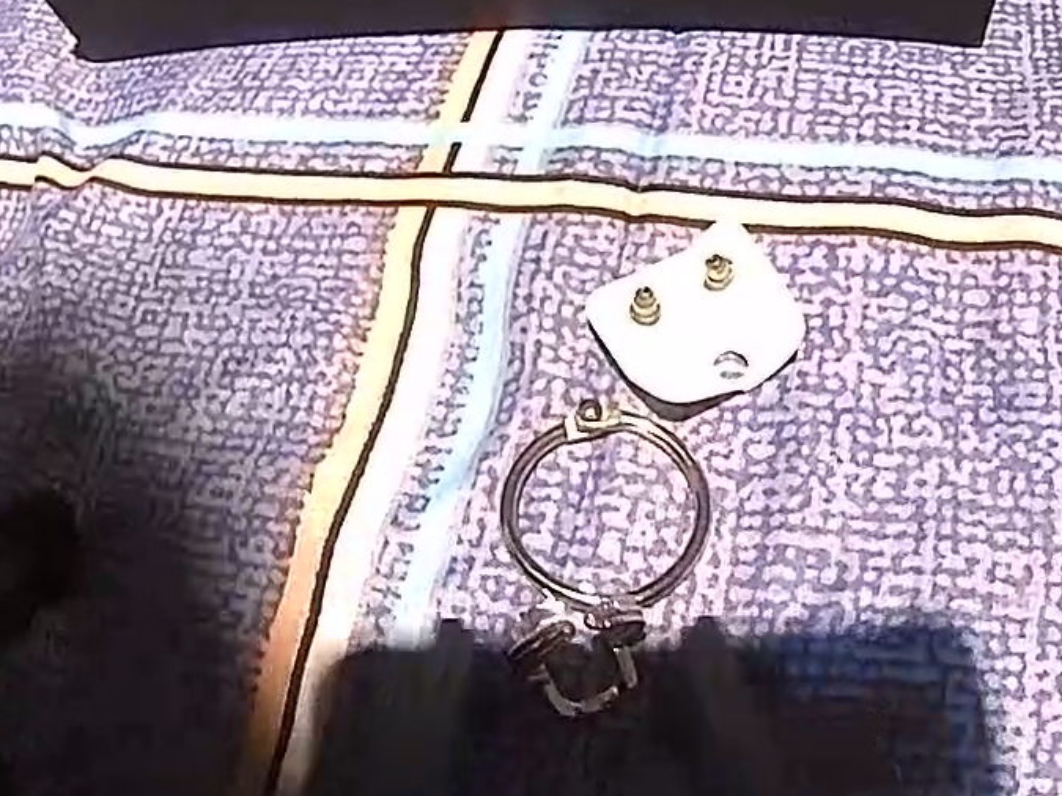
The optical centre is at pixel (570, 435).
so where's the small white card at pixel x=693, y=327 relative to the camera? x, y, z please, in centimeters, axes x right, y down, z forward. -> (1.8, -1.0, 14.4)
